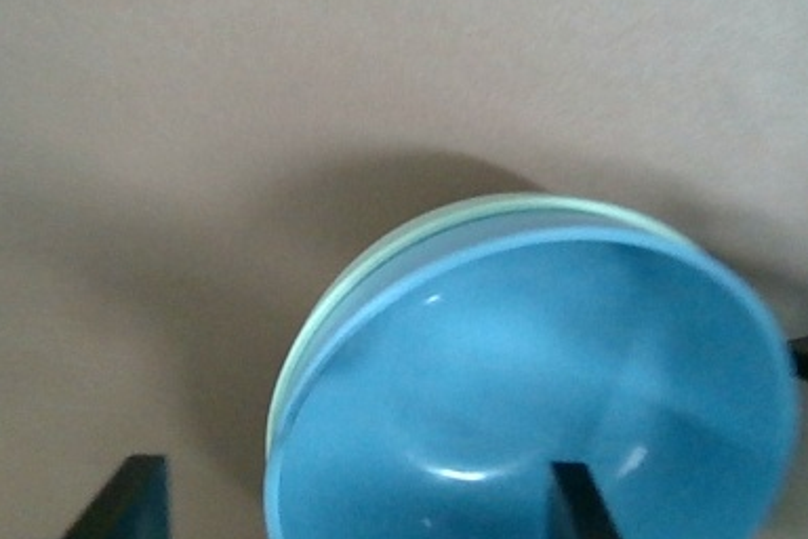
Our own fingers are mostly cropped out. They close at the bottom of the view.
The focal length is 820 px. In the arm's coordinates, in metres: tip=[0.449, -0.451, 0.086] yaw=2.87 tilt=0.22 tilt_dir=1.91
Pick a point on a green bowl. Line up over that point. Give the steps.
Green bowl: pixel (362, 285)
Where the gripper would land: (342, 380)
Offset right in the picture: about 0.005 m
Offset up in the picture: about 0.043 m
Picture right, in the arm's axes = (cos(yaw), sin(yaw)) = (cos(2.87), sin(2.87)) = (-0.963, 0.268)
Picture up, in the arm's axes = (-sin(yaw), cos(yaw)) = (-0.268, -0.963)
Move = offset right * picture right + offset up * picture up = 0.005 * (-0.963, 0.268) + 0.043 * (-0.268, -0.963) = (-0.016, -0.040) m
Goal = tip + move = (0.449, -0.451) + (-0.016, -0.040) = (0.433, -0.491) m
Distance to move = sqrt((-0.016)^2 + (-0.040)^2) = 0.043 m
Lined up before the move (within 0.02 m)? 0.043 >= 0.02, so no
